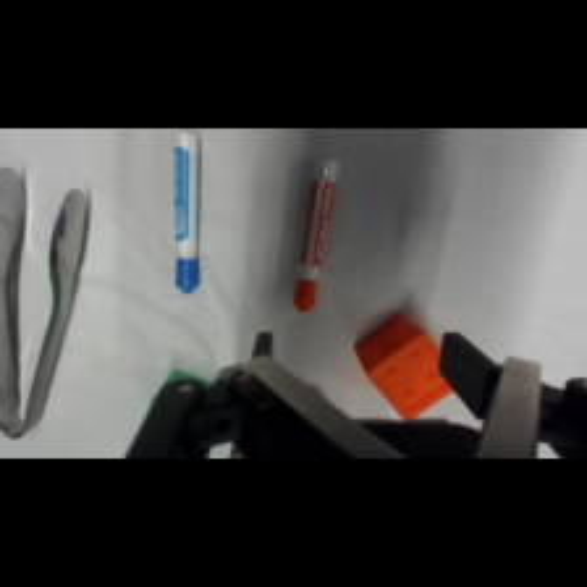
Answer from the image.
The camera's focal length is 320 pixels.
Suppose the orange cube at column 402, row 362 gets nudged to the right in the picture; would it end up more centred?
no
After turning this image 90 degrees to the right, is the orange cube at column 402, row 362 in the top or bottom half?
bottom
